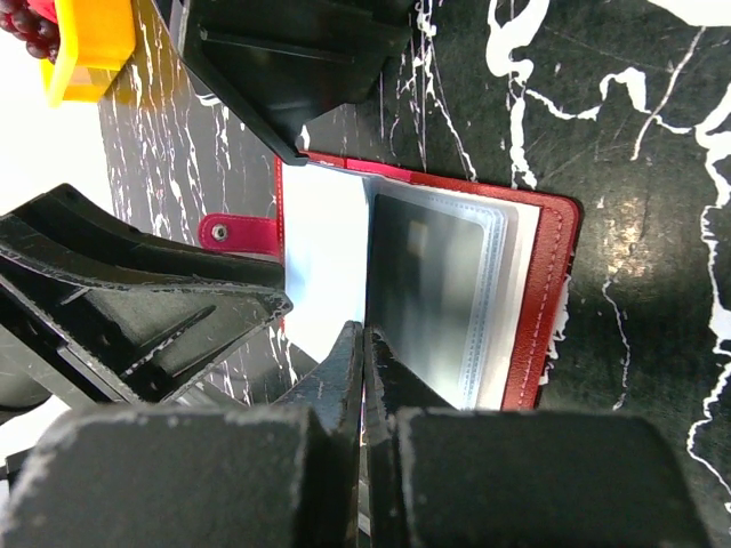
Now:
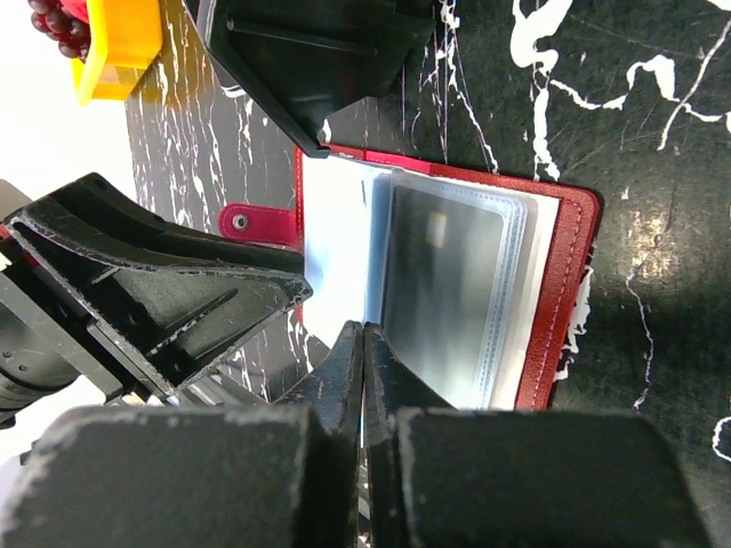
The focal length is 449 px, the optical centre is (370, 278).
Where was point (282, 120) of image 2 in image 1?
[259, 128]
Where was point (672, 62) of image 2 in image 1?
[643, 74]
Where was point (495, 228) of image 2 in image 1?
[475, 238]
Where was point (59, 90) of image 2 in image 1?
[28, 91]
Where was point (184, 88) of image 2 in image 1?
[159, 90]
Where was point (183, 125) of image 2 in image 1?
[158, 128]
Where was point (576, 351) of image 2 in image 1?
[555, 357]
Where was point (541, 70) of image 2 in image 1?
[517, 79]
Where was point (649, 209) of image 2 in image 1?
[623, 218]
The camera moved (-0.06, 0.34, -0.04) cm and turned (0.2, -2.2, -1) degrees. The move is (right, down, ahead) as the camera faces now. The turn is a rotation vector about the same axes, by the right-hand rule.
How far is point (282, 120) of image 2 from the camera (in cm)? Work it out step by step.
In image 1: (259, 128)
Lens distortion: small
With the camera's turn undone = (259, 128) rotated by (-0.2, 2.2, 1) degrees = (280, 129)
Disparity in y = 129 - 120 = 9 px, too small to triangulate
Depth ≈ 15.5 cm
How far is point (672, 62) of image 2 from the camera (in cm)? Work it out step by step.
In image 1: (643, 74)
Lens distortion: small
With the camera's turn undone = (643, 74) rotated by (-0.2, 2.2, 1) degrees = (670, 76)
Disparity in y = 76 - 62 = 14 px
Pixels from centre = 76 - 278 = -202 px
Depth = (focal length · move down - pixels from centre · move ahead) / disparity = (449 · 0.34 - (-202) · (-0.04)) / 14 = (152.66 - 8.08) / 14 = 144.58 / 14 = 10.3 cm
